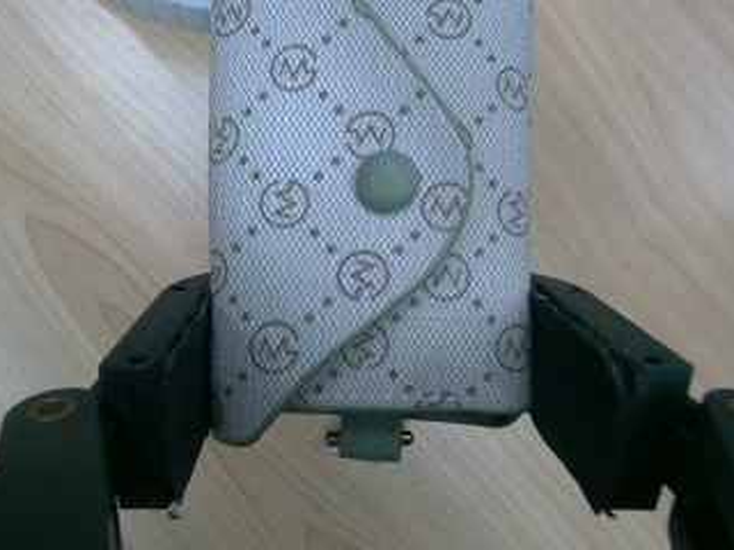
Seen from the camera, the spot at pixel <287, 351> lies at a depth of 8 cm.
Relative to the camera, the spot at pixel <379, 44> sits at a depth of 8 cm.
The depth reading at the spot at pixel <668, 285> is 22 cm.
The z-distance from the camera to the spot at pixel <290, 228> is 8 cm.
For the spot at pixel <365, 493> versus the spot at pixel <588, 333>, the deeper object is the spot at pixel <365, 493>.
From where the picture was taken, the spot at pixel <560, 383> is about 8 cm away.
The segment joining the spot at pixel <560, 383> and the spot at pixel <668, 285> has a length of 16 cm.
